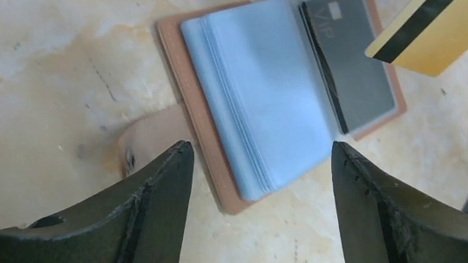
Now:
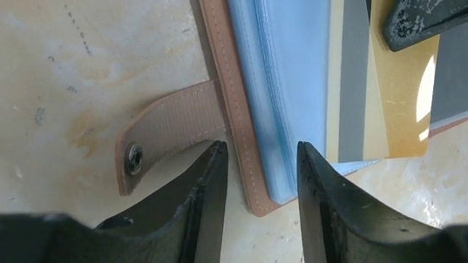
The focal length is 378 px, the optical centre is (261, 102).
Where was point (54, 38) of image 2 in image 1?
[87, 91]
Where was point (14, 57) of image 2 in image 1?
[60, 107]
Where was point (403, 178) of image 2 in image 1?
hidden
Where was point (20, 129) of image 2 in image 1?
[67, 162]
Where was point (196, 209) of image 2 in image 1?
on the gripper
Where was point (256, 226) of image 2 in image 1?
[255, 227]
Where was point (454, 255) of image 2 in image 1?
on the gripper
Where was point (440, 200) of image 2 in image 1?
hidden
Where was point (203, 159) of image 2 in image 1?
on the gripper
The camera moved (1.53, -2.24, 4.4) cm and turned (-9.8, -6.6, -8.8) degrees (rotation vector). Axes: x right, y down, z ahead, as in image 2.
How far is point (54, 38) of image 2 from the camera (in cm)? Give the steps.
In image 1: (87, 91)
Lens distortion: small
Without the rotation = (87, 91) rotated by (9.8, 6.6, 8.8) degrees = (142, 4)
Parallax in x = 142 − 54 = 88 px
Pixels from centre = 142 − 261 = -119 px
Depth = (focal length × move right − pixels from centre × move ahead) / parallax = (378 × 1.53 − (-119) × 4.4) / 88 = (578.34 − (-523.6)) / 88 = 1101.94 / 88 = 12.5 cm
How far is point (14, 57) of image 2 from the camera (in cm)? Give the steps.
In image 1: (60, 107)
Lens distortion: small
Without the rotation = (60, 107) rotated by (9.8, 6.6, 8.8) degrees = (116, 17)
Parallax in x = 116 − 14 = 102 px
Pixels from centre = 116 − 261 = -145 px
Depth = (focal length × move right − pixels from centre × move ahead) / parallax = (378 × 1.53 − (-145) × 4.4) / 102 = (578.34 − (-638)) / 102 = 1216.34 / 102 = 11.9 cm
